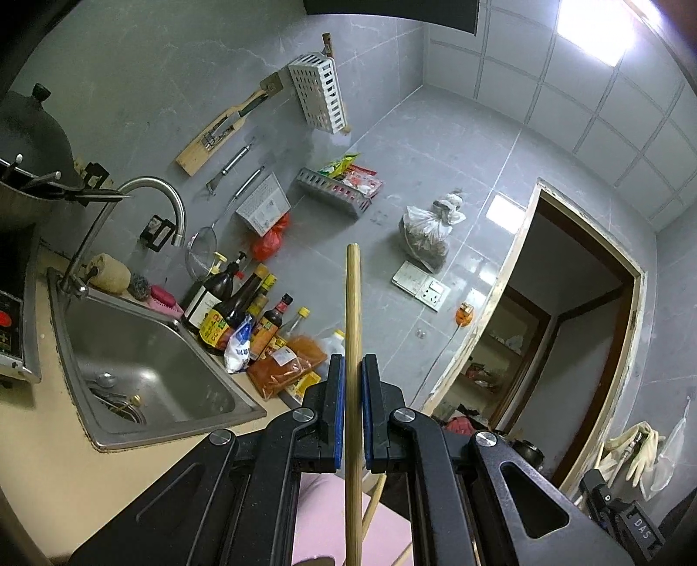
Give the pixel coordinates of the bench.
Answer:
(57, 457)

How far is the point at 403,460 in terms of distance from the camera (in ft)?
0.219

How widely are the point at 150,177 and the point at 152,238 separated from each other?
230 millimetres

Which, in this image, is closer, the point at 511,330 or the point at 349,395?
the point at 349,395

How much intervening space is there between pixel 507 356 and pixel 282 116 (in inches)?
87.72

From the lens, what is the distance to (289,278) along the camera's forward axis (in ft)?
2.851

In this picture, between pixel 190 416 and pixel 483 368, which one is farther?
pixel 483 368

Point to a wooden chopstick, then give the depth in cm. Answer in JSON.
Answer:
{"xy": [353, 348], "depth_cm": 12.5}

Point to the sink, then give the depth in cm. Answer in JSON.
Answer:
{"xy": [144, 362], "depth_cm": 49.7}

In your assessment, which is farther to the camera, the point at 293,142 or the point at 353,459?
the point at 293,142

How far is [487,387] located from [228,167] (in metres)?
2.178

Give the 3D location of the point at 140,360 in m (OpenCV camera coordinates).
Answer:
(-0.507, 0.160, 0.488)

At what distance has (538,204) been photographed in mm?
944

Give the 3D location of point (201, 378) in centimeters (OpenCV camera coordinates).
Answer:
(-34.1, 19.2, 52.4)

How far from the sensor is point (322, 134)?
826mm

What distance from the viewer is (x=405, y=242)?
0.785 metres

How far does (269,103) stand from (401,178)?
0.557 m

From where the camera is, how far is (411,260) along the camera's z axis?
82.5cm

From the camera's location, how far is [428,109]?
41.23 inches

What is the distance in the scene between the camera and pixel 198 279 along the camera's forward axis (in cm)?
68.4
